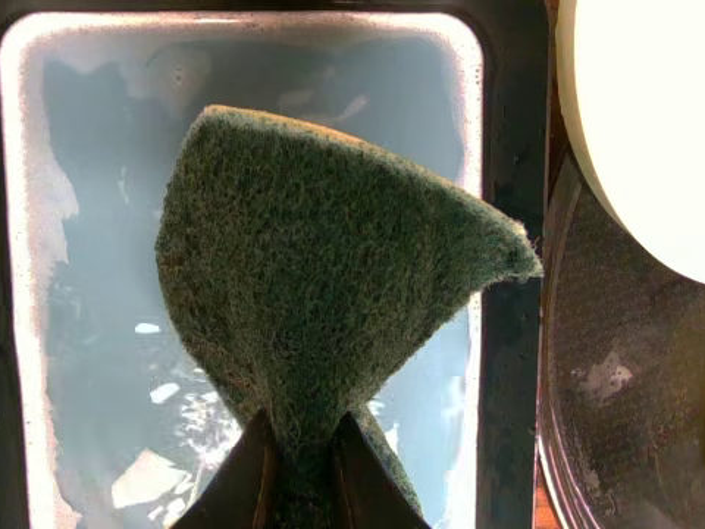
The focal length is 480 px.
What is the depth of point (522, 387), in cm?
17.2
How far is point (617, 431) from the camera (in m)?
0.19
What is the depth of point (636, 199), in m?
0.17
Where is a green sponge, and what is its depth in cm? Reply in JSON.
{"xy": [331, 250], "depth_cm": 8.3}
